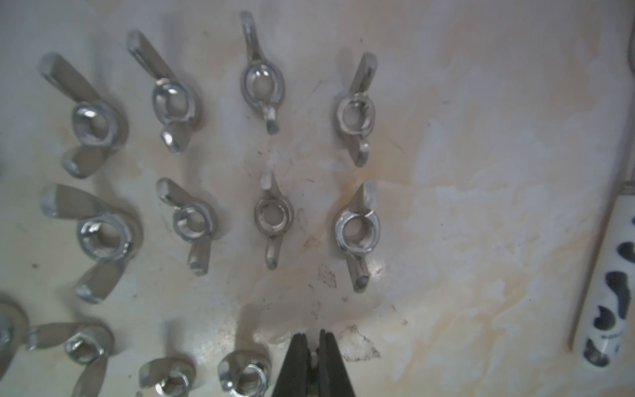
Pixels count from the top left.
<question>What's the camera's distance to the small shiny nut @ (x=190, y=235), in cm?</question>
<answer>The image puts the small shiny nut @ (x=190, y=235) at a depth of 9 cm.</answer>
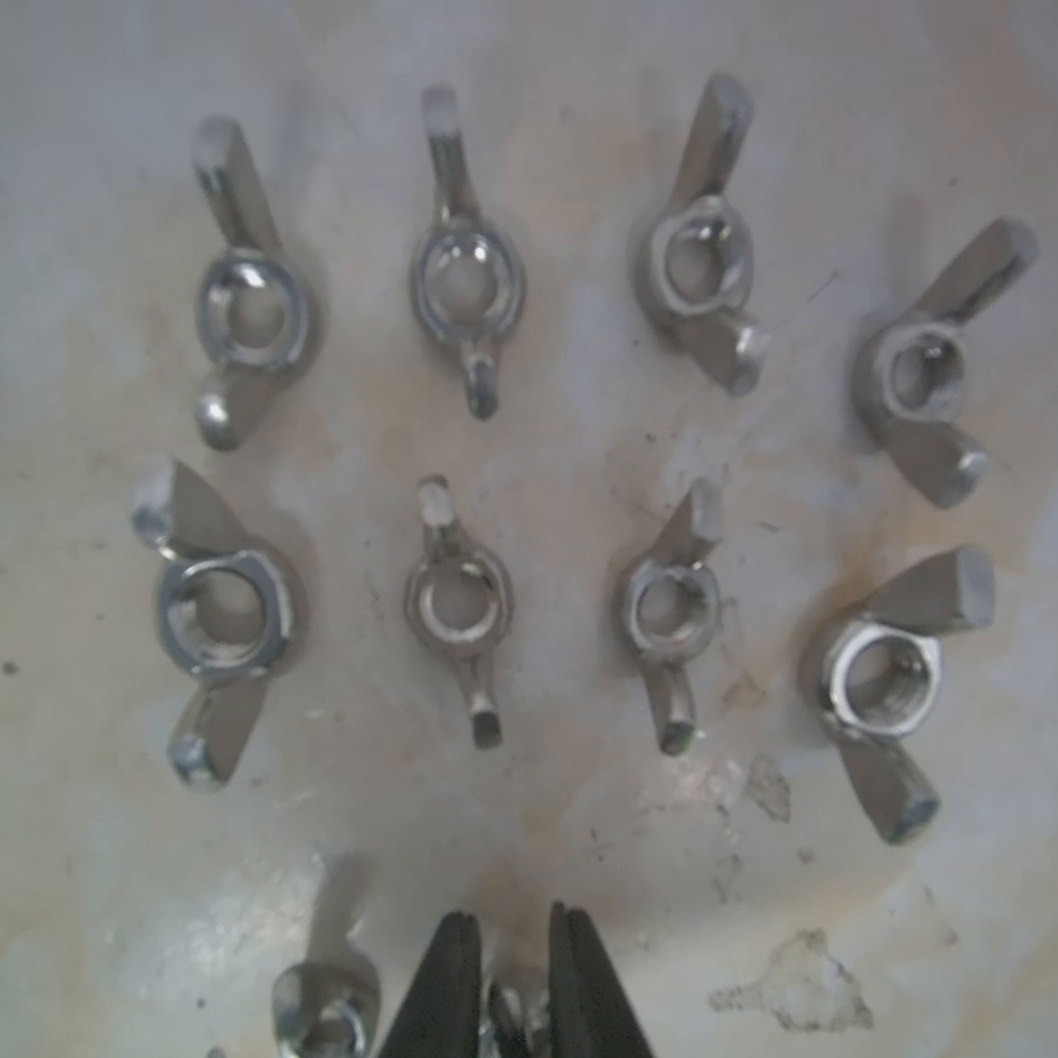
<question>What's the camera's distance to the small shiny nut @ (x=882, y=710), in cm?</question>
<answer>The image puts the small shiny nut @ (x=882, y=710) at a depth of 9 cm.</answer>
